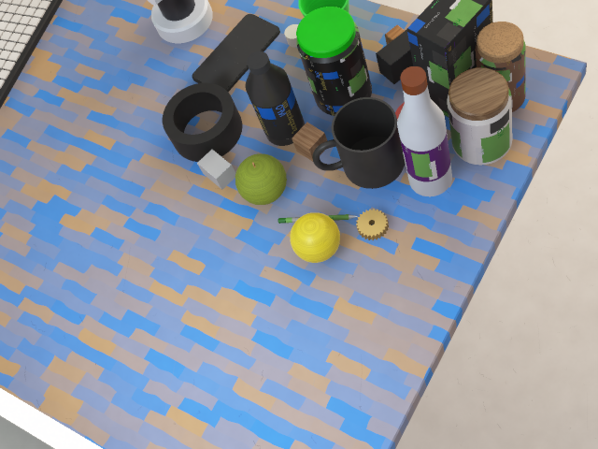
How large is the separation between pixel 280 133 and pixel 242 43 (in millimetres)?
213

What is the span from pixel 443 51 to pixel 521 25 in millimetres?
1300

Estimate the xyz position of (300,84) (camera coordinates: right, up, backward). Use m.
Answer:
(0.002, 0.214, -1.384)

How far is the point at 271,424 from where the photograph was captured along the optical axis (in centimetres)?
113.8

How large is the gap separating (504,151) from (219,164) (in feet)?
1.32

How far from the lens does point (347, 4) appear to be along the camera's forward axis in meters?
1.34

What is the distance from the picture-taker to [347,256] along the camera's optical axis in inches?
48.31

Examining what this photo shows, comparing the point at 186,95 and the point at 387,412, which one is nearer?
the point at 387,412

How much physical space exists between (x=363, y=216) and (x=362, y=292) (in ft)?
0.35

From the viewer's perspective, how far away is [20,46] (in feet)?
5.02

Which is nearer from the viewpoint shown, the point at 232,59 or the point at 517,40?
the point at 517,40

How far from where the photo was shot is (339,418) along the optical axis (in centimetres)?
112.3

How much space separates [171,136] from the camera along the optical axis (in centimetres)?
132.9

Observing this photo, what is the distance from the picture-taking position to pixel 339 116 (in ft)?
4.05

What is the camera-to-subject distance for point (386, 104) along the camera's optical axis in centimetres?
121.6

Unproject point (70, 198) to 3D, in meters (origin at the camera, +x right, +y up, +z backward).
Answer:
(-0.347, 0.039, -1.375)

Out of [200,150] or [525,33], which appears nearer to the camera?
[200,150]

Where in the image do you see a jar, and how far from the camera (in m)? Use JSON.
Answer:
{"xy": [333, 58], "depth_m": 1.222}
